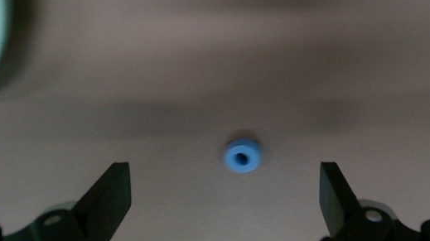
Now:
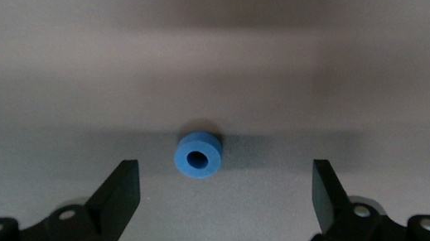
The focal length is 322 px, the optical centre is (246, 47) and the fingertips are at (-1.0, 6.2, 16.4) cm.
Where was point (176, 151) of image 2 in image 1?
[225, 152]
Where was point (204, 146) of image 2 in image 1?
[246, 149]
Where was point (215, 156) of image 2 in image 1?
[255, 156]
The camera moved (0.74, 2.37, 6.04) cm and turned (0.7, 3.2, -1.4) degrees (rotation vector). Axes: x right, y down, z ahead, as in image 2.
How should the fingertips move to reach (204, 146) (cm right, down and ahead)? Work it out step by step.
Same point in image 1: (246, 149)
Lens distortion: small, but there's too little parallax to triangulate reliably
Estimated depth ≈ 16.1 cm
Right of the camera = (x − centre x) × depth ÷ focal length = (204 − 246) × 16.1 ÷ 322 = -2.1 cm
Down from the camera = (y − centre y) × depth ÷ focal length = (146 − 47) × 16.1 ÷ 322 = 5.0 cm
From the fingertips = (right, down, depth) − fingertips = (-2.1, 5.0, 16.1) − (-1.0, 6.2, 16.4) = (-1.1, -1.2, -0.3) cm
Between the fingers? maybe
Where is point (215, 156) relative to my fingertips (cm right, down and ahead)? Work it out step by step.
Same point in image 1: (255, 156)
Lens distortion: small
With the camera's turn undone = (255, 156) rotated by (-0.7, -3.2, 1.4) degrees = (234, 160)
Parallax in x = 234 − 215 = 19 px
Pixels from centre = 234 − 246 = -12 px
Depth = (focal length × move right − pixels from centre × move ahead) ÷ parallax = (322 × 0.74 − (-12) × 6.04) ÷ 19 = (238.28 − (-72.48)) ÷ 19 = 310.76 ÷ 19 = 16.4 cm
Right of the camera = (x − centre x) × depth ÷ focal length = (215 − 246) × 16.4 ÷ 322 = -1.6 cm
Down from the camera = (y − centre y) × depth ÷ focal length = (156 − 47) × 16.4 ÷ 322 = 5.6 cm
From the fingertips = (right, down, depth) − fingertips = (-1.6, 5.6, 16.4) − (-1.0, 6.2, 16.4) = (-0.6, -0.6, 0.0) cm
Between the fingers? yes
